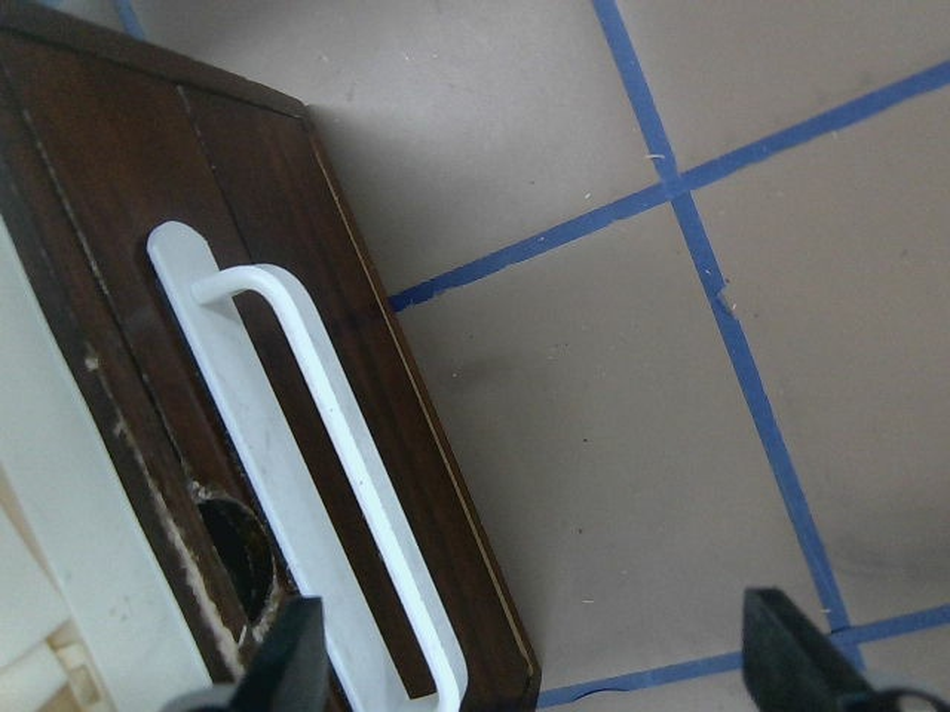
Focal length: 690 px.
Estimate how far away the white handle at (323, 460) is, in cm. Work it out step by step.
True span ≈ 3.9 cm
Edge pixels: (256, 491), (371, 439)
Span in the image = √((371 − 256)² + (491 − 439)²) = 126 px
Distance from the camera = focal length × true span / span in the image = 690 × 3.9 / 126 = 21.4 cm
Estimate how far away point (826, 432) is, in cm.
33.4
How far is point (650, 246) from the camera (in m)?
0.338
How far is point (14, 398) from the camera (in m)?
0.161
